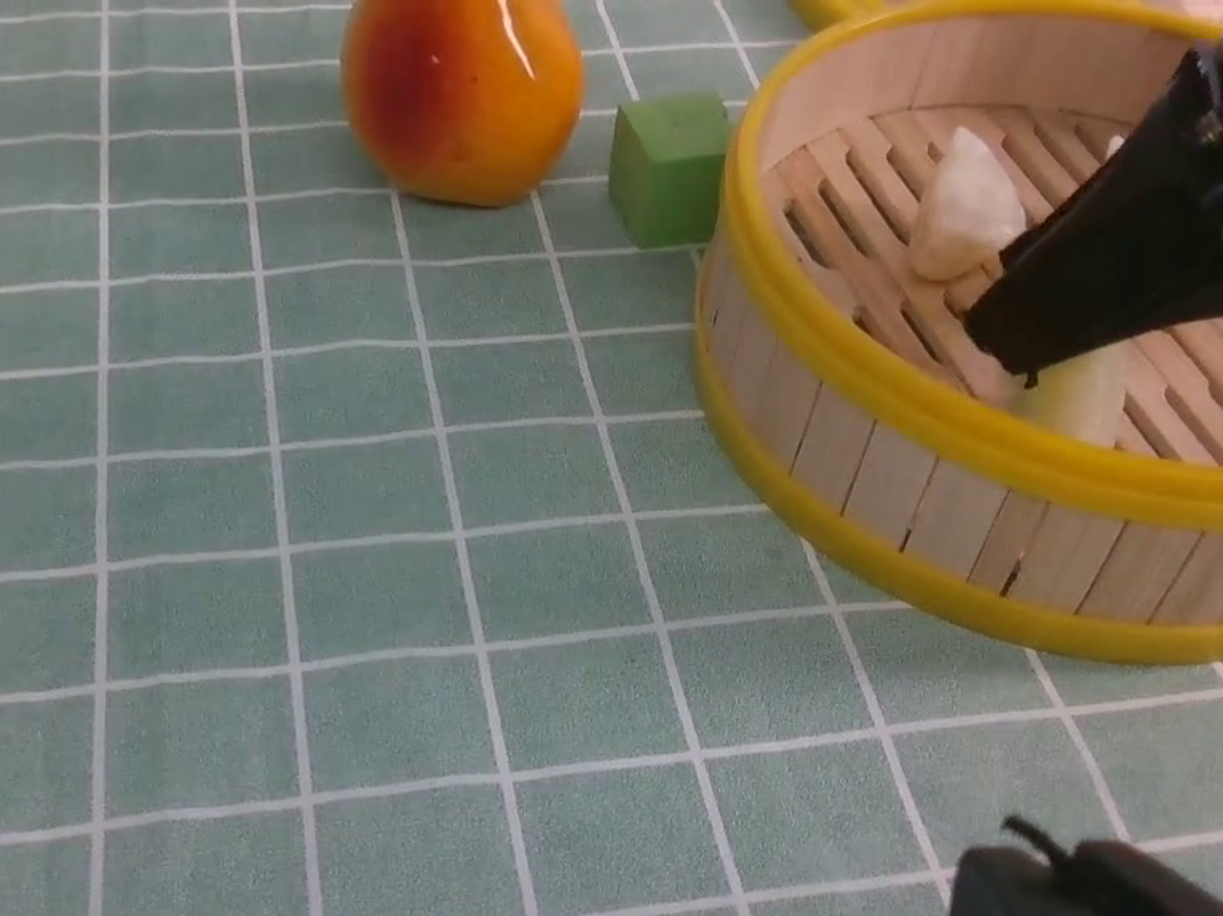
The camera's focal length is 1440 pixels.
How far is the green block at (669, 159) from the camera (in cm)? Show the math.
Physical size: about 4.8 cm
Opposite edges: (669, 96), (669, 246)
Size in pixels = 246 - 96 = 150 px
Distance from the camera = focal length * physical size / size in pixels = 1440 * 4.8 / 150 = 46.1 cm
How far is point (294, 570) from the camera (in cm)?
39.5
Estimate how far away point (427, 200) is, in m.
0.504
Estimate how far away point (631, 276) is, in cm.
48.4
